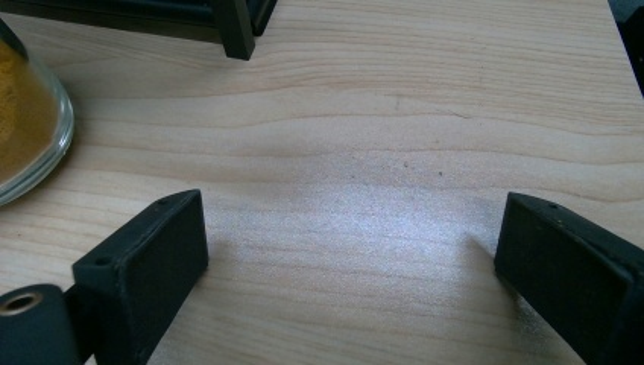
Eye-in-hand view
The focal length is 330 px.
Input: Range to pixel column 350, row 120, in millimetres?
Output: Approx. 170 millimetres
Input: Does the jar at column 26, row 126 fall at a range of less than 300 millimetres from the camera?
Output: Yes
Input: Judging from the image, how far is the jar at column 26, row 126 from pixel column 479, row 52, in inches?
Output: Approx. 9.0 inches
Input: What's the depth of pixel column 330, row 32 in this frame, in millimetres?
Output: Approx. 198 millimetres
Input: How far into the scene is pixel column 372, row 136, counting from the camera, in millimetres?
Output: Approx. 165 millimetres
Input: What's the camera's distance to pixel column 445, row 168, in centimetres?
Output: Approx. 15.7 centimetres
